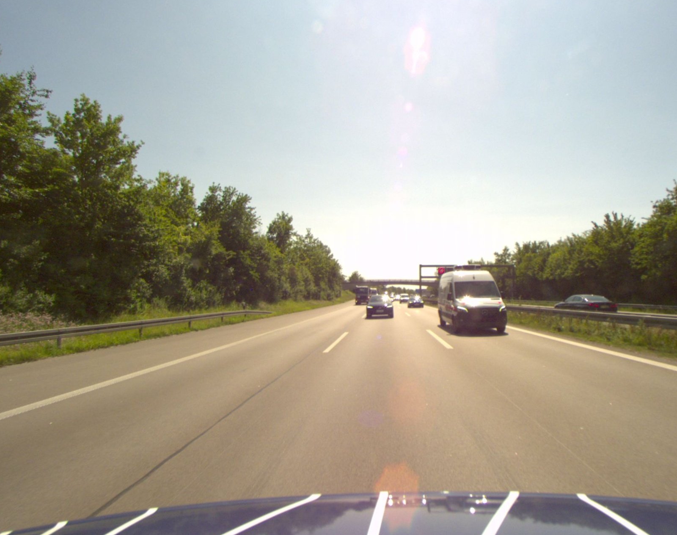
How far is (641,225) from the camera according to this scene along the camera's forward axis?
148 feet

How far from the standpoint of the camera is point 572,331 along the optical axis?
13.1 m

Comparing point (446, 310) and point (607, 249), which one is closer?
point (446, 310)

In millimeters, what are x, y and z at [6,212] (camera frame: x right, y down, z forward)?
(-14566, -2298, 19408)

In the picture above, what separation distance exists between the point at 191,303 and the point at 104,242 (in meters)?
8.77

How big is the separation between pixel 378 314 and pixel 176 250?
15.4 m

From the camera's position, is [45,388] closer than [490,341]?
Yes

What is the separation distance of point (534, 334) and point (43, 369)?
1555 centimetres

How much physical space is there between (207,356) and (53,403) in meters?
4.88

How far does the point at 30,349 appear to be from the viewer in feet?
46.2

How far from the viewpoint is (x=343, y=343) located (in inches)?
540

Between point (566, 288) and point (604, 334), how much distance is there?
55.0 metres

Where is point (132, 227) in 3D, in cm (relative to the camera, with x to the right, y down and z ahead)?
(-1104, -201, 2292)

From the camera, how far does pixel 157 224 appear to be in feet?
84.6

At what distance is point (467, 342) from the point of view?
12317 mm

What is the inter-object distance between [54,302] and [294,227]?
50.2 metres

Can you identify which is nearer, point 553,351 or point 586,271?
point 553,351

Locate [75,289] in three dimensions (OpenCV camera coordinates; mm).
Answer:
(-12325, 1180, 20043)

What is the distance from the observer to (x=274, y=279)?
48.0 meters

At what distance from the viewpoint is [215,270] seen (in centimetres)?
3422

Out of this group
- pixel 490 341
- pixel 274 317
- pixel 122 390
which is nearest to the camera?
pixel 122 390

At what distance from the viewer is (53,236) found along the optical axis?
19222mm

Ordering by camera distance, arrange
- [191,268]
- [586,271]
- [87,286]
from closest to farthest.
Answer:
[87,286]
[191,268]
[586,271]
